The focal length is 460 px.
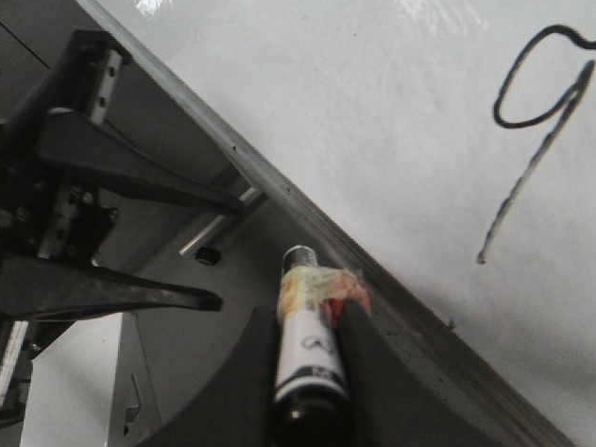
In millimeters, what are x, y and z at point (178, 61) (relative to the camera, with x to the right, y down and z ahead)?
(-99, -135, 386)

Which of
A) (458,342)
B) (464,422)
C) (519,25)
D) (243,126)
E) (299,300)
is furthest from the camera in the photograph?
(243,126)

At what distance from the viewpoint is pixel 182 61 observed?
38.2 cm

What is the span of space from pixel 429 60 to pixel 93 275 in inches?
6.56

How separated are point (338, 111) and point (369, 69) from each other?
0.031 m

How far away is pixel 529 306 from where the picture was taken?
19.3cm

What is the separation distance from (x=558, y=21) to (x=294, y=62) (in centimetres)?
14.7

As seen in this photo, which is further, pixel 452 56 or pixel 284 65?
pixel 284 65

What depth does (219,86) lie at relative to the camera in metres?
0.344

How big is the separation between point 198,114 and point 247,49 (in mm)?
81

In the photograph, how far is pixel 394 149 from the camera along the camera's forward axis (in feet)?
0.756

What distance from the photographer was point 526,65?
0.176 m

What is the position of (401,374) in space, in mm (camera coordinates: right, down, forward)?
(18, 25, 79)

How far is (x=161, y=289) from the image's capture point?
0.178 metres

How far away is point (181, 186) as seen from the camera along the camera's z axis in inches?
6.80

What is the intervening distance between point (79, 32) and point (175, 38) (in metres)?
0.192

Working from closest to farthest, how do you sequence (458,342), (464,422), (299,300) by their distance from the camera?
1. (464,422)
2. (299,300)
3. (458,342)

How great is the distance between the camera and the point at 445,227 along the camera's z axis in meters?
0.217

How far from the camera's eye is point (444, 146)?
0.209m

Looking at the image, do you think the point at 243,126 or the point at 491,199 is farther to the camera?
the point at 243,126

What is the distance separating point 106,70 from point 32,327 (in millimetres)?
111

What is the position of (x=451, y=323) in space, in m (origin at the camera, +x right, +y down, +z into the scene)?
(0.074, 0.048, 0.225)

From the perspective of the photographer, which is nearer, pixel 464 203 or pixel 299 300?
pixel 299 300
